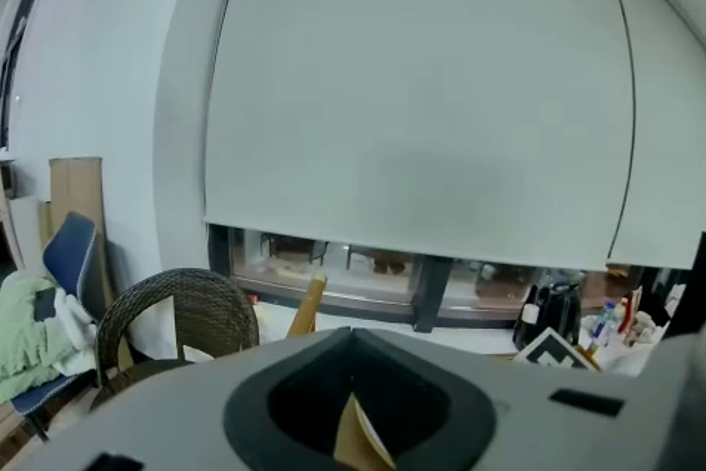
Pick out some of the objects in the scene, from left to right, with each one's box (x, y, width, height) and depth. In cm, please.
1. brown wicker chair: [96, 270, 163, 117], 56.7 cm
2. bottle: [512, 284, 28, 66], 71.2 cm
3. bottle: [524, 284, 28, 63], 68.6 cm

